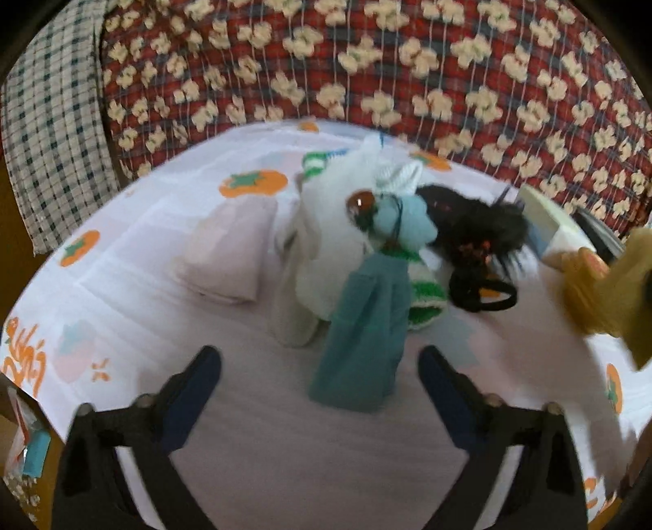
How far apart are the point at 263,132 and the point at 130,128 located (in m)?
0.472

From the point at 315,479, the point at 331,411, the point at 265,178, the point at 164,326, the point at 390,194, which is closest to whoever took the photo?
the point at 315,479

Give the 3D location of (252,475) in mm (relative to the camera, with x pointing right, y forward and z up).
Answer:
(-31, 87, -91)

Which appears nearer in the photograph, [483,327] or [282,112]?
[483,327]

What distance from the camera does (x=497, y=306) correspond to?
0.146 meters

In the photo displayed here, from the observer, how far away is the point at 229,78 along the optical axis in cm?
39.6

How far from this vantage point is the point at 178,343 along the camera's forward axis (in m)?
0.130

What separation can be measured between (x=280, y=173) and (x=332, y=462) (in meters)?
0.303

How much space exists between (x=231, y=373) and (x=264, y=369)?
18 mm

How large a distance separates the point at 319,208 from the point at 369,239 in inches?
1.44

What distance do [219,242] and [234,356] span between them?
0.080 meters

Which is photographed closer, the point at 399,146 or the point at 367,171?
the point at 367,171

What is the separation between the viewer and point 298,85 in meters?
0.382

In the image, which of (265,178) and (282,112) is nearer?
(265,178)

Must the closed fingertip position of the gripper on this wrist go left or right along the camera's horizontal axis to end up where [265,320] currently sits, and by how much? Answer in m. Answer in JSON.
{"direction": "left", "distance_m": 0.032}

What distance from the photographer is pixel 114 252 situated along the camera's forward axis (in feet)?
0.588

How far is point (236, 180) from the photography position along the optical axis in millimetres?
275

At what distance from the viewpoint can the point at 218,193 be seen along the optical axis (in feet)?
0.823

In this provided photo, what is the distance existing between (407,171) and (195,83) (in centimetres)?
59.3

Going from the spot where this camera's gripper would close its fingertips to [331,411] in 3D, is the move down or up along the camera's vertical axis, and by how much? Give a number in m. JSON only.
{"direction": "down", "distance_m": 0.031}

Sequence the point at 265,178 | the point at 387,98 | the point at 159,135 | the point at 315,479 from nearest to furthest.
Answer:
the point at 315,479 → the point at 265,178 → the point at 387,98 → the point at 159,135

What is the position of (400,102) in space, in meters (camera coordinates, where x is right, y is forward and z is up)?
(0.150, 0.356, 0.324)

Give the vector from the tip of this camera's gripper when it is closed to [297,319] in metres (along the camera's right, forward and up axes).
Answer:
(-0.012, 0.014, 0.011)

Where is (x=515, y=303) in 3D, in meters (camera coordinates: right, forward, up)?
(0.137, 0.134, -0.017)

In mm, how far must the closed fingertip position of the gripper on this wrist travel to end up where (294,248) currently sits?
63

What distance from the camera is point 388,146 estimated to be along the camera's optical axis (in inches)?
16.58

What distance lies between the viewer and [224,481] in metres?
0.082
